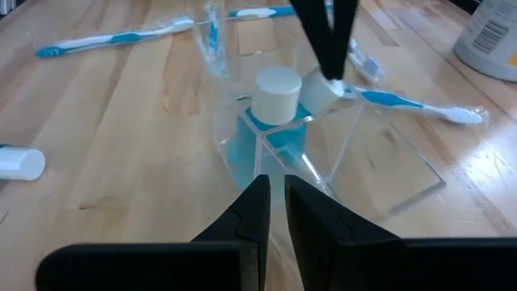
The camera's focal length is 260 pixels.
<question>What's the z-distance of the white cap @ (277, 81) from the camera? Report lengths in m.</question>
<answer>0.123 metres</answer>
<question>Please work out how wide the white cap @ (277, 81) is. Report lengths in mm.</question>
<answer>20 millimetres</answer>
